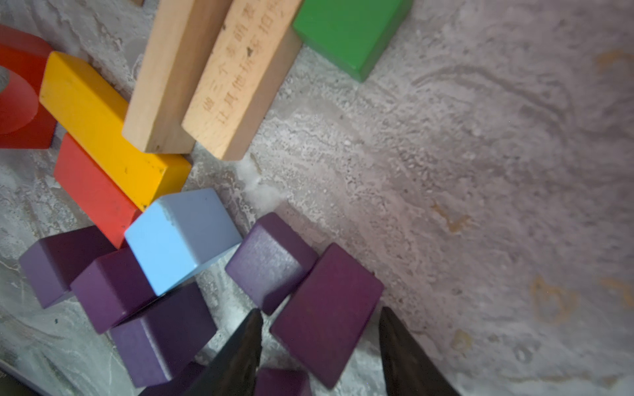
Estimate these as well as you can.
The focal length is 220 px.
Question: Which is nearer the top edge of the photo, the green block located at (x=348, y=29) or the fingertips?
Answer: The green block located at (x=348, y=29).

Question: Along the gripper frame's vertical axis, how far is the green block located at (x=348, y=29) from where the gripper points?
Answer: Up 10.0 cm.

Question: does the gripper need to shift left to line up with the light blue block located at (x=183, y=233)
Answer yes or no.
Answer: Yes.

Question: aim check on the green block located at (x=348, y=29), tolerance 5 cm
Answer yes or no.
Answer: No.

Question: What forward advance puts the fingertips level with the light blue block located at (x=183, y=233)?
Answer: 0.9 cm.

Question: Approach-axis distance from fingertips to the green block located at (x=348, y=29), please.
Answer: 2.5 cm.

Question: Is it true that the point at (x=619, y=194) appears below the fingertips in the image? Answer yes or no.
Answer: No.

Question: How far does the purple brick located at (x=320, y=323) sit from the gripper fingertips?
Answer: 1.2 cm.

